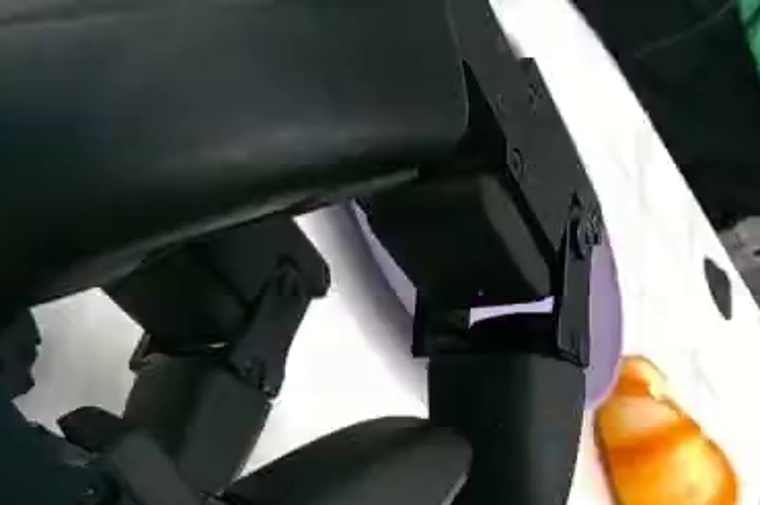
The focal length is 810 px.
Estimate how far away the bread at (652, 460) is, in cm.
40.5
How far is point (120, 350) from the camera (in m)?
0.193
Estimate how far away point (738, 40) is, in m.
0.850
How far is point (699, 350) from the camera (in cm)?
59.0
